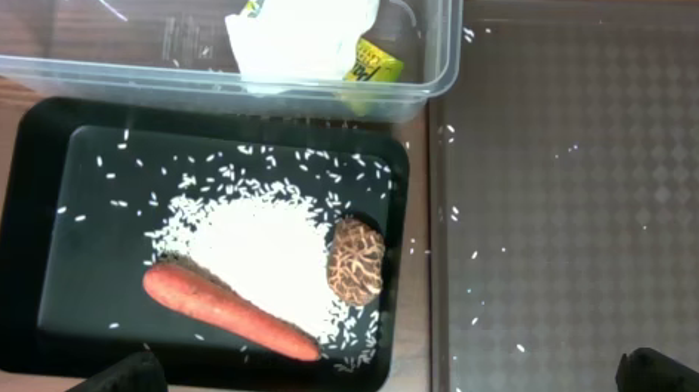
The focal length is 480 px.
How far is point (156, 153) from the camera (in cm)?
36.8
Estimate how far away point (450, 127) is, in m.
0.386
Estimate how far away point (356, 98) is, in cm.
31.6
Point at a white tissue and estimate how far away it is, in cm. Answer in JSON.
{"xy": [295, 42], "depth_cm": 34.1}
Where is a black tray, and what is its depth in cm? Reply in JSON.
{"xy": [65, 287], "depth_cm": 35.2}
